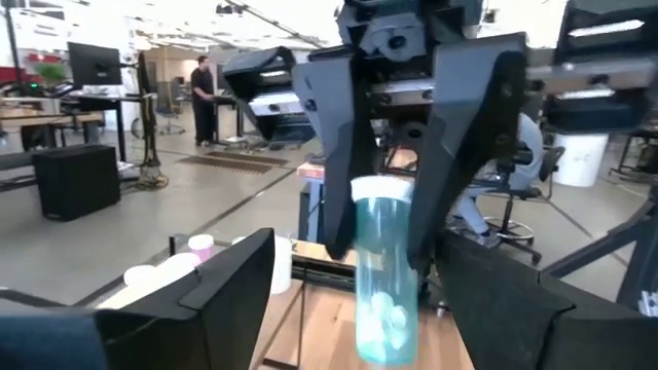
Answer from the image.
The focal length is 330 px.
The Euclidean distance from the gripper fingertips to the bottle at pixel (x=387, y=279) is 0.6 inches.
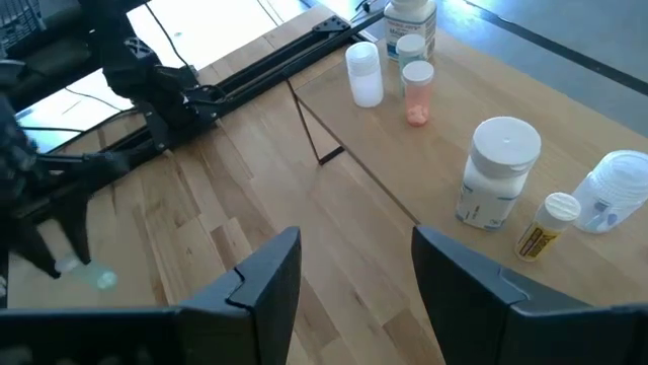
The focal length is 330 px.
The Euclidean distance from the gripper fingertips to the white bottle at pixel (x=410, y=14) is 11.9 inches.
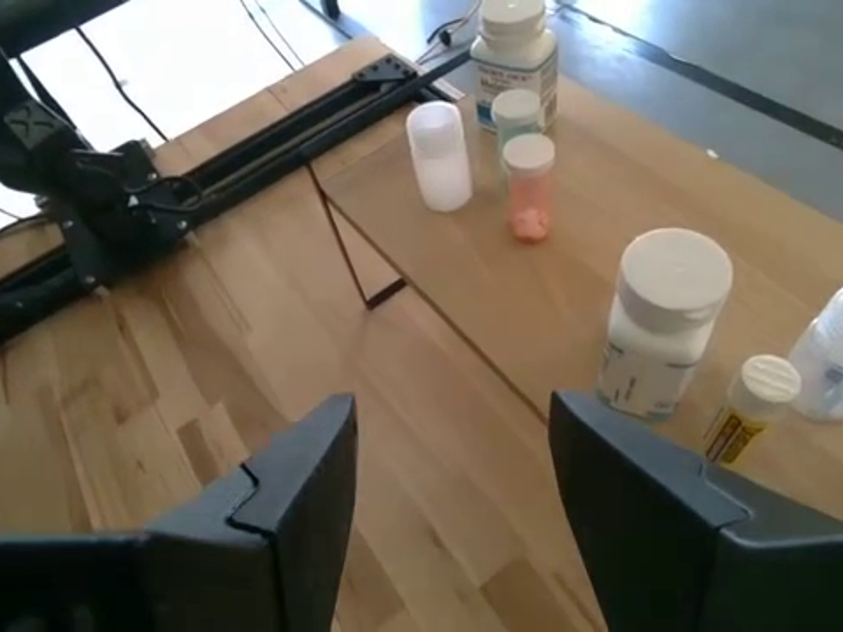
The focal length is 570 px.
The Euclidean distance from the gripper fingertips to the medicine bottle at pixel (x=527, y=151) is 8.6 inches.
